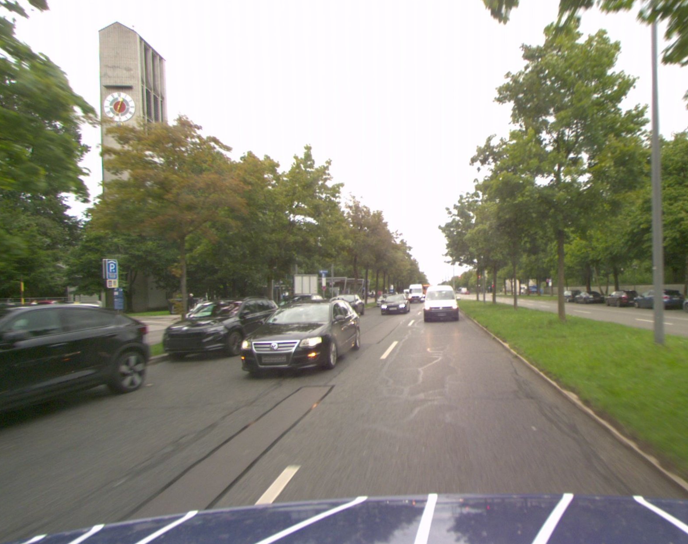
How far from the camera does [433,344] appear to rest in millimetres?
12178

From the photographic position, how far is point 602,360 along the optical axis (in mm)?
6441

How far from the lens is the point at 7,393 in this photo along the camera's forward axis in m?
5.94

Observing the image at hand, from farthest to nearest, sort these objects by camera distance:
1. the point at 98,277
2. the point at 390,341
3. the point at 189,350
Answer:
the point at 98,277 > the point at 390,341 > the point at 189,350

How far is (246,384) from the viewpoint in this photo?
27.6 feet

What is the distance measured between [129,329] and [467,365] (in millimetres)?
6570

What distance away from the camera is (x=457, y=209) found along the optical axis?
28.5m

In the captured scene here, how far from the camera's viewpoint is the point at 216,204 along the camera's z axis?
47.9 feet

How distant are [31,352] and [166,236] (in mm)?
8248

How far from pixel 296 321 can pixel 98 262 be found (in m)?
30.3

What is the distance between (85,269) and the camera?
3539 centimetres

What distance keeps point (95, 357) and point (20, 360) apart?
113 cm

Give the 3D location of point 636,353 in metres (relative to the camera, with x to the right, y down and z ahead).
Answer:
(5.56, 1.53, 6.49)

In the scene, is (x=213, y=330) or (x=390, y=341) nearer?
(x=213, y=330)

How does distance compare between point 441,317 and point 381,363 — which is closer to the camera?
point 381,363

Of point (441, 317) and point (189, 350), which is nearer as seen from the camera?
point (189, 350)

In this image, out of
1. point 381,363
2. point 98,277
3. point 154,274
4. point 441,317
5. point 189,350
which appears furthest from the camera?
point 154,274

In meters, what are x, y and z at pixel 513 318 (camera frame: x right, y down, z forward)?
(8.07, 2.17, 17.47)

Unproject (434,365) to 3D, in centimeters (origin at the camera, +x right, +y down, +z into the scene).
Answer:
(212, 211, 871)

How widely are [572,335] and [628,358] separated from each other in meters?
4.21

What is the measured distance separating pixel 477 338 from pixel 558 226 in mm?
4752

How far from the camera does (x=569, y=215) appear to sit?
37.5 feet

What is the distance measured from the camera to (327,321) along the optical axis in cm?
1018
